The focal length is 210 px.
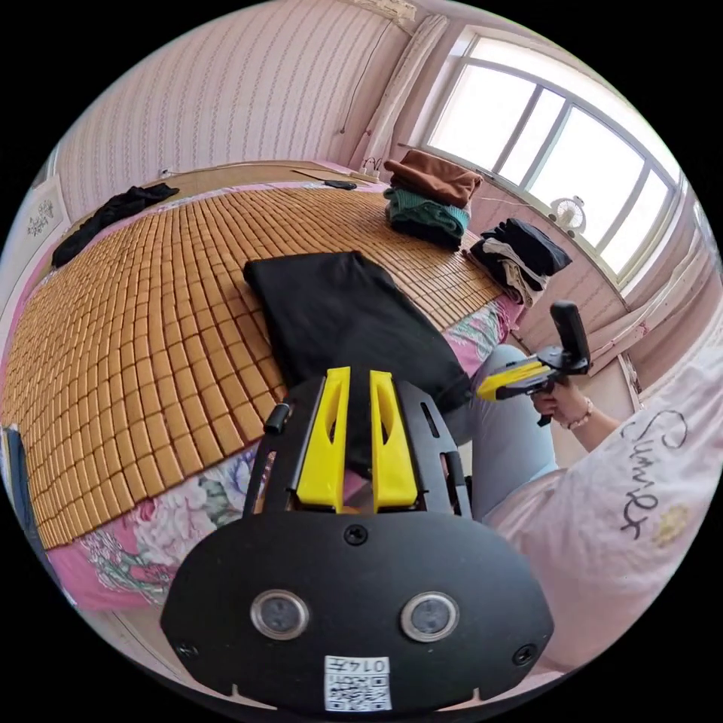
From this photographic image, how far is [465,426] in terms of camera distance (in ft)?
1.64

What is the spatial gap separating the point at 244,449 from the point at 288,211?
65.2cm

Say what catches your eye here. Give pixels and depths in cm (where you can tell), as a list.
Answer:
- black short sleeve [339, 317]: 28.8 cm
- bamboo mat [151, 317]

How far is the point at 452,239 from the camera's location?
58.7 cm

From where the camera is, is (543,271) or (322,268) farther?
(543,271)

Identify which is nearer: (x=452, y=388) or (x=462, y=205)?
(x=452, y=388)

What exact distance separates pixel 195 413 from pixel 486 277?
2.668 ft

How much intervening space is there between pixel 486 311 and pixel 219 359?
0.57 metres

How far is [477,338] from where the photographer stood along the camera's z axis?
0.41 meters

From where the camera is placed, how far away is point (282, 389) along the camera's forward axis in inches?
8.88

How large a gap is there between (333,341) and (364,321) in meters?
0.06

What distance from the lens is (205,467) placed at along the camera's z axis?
16.0cm

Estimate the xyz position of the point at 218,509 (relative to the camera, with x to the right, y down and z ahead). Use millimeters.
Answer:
(-139, 133, 145)

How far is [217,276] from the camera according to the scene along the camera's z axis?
29.4 cm

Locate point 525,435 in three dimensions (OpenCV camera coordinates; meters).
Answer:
(0.340, 0.141, 0.358)

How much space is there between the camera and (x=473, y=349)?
0.39 metres

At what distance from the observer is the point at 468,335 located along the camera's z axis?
0.40 m

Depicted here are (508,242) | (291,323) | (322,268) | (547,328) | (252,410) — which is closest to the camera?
(252,410)
